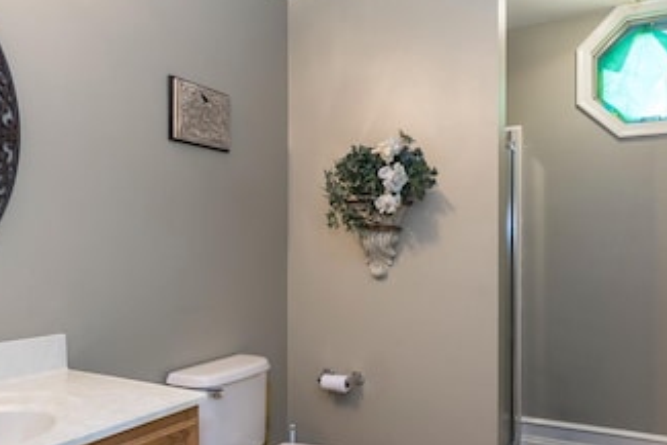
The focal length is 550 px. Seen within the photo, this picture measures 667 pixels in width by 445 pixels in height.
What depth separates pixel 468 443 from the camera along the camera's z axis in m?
2.24

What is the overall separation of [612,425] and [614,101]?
172cm

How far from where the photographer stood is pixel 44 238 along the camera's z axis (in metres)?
1.60

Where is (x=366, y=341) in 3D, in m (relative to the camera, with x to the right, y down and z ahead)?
(0.15, 0.54, 2.47)

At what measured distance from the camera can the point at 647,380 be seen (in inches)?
110

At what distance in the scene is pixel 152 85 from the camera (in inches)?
77.5

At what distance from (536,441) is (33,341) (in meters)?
2.62

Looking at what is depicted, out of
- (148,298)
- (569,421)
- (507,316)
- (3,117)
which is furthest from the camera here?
(569,421)

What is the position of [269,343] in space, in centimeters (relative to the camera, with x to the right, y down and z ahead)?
(-29, 56, 251)

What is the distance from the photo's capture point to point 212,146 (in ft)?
7.22

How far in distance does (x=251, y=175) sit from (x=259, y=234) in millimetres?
268

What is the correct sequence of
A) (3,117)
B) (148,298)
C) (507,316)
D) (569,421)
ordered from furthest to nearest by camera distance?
1. (569,421)
2. (507,316)
3. (148,298)
4. (3,117)

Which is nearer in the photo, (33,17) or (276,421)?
(33,17)

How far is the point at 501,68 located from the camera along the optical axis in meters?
2.27

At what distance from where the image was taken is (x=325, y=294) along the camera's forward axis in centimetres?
258

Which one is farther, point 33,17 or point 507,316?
point 507,316

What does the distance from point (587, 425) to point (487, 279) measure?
1.32 meters

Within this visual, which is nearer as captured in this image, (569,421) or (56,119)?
(56,119)

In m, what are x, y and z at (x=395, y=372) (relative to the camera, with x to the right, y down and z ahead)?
(0.27, 0.67, 2.40)

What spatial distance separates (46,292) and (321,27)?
1.72 m

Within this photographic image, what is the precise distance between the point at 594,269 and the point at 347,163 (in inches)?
61.0

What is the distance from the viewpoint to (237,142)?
2.36 metres

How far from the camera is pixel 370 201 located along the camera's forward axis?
230 centimetres
